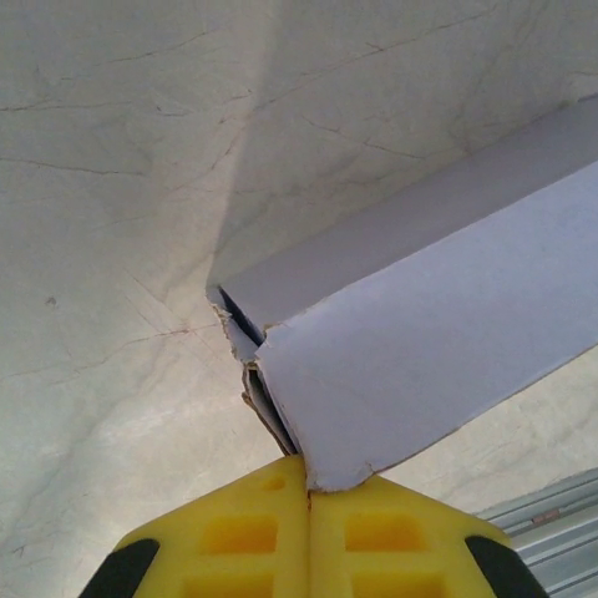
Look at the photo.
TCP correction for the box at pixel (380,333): right: 1.2 cm, then up: 3.1 cm
